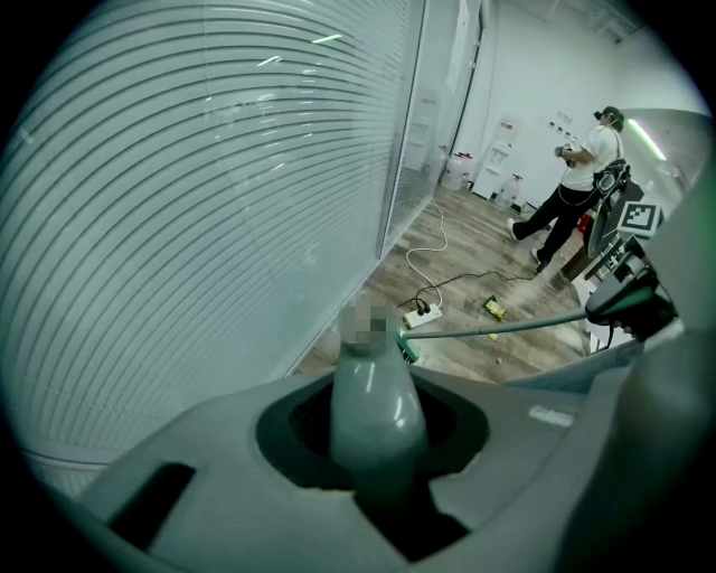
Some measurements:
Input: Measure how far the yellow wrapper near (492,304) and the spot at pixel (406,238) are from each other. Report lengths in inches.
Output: approximately 29.7 in
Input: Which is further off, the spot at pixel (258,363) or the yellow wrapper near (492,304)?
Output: the yellow wrapper near (492,304)
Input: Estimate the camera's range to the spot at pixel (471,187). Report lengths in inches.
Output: approximately 83.6 in
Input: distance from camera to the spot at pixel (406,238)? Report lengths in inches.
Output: approximately 48.7 in
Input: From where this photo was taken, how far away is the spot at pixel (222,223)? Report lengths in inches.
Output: approximately 8.3 in
